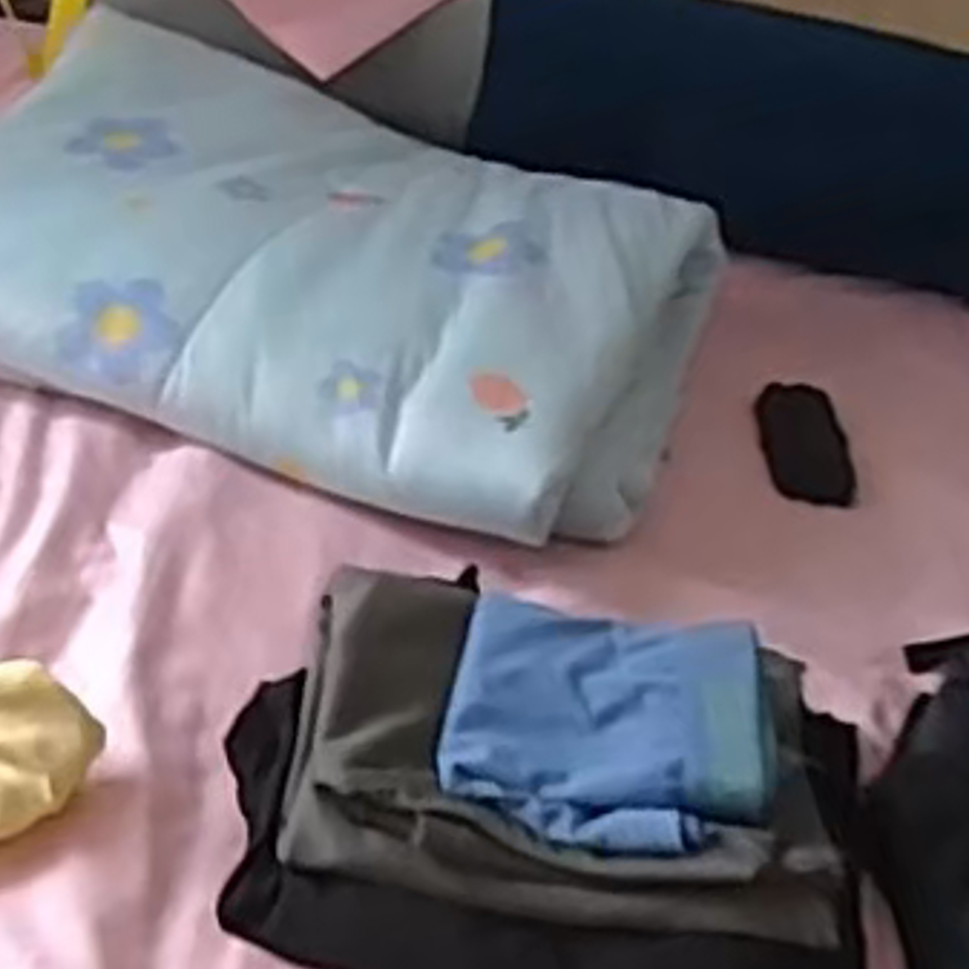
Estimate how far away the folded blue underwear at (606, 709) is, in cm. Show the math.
Opposite edges: (438, 736), (776, 738)
True span ≈ 15.3 cm
Span in the image = √((776 − 438)² + (738 − 736)²) = 338 px
Focal length ≈ 1680 px
Distance = focal length × true span ÷ span in the image = 1680 × 15.3 ÷ 338 = 76.0 cm
